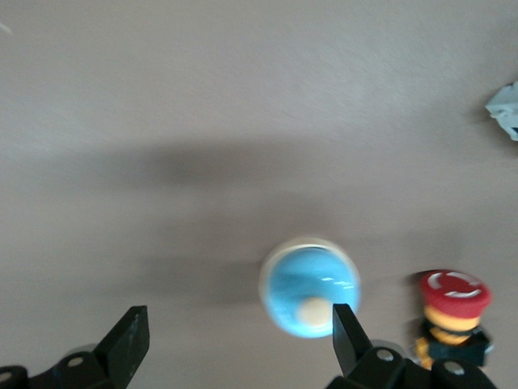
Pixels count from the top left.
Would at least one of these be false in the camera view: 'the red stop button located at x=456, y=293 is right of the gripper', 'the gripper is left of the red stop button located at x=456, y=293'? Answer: No.
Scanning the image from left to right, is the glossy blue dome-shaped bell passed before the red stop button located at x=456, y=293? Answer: Yes.
